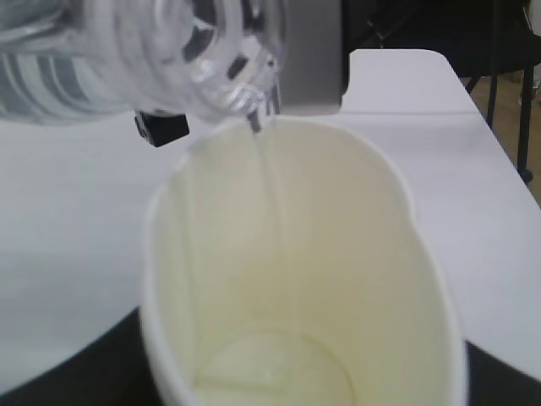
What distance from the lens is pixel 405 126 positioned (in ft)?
1.303

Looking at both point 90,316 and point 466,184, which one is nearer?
point 90,316

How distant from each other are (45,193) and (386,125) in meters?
0.304

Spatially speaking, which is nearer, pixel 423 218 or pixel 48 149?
pixel 423 218

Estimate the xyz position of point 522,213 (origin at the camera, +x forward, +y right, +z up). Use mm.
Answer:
(297, 178, -17)

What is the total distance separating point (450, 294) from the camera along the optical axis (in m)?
0.234

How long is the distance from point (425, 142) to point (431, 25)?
1081mm

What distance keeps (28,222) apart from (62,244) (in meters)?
0.040

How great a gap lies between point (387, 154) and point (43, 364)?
0.288m

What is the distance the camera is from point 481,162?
1.138ft

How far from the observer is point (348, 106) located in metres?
0.433

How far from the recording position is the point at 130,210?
1.024 feet

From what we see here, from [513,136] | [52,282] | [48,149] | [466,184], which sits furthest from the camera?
[513,136]

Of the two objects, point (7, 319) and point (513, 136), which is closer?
point (7, 319)

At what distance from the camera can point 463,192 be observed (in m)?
0.317

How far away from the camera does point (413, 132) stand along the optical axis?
0.389 m

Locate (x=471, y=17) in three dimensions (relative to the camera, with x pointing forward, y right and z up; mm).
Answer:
(1325, 633, 543)

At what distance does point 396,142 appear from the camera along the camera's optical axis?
375mm

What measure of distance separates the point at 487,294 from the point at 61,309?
0.809 feet

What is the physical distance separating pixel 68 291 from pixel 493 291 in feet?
0.826

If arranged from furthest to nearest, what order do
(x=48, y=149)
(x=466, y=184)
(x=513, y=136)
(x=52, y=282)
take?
(x=513, y=136) > (x=48, y=149) > (x=466, y=184) > (x=52, y=282)

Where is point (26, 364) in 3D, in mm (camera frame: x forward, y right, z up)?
(216, -126, -91)

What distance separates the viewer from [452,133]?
1.264ft
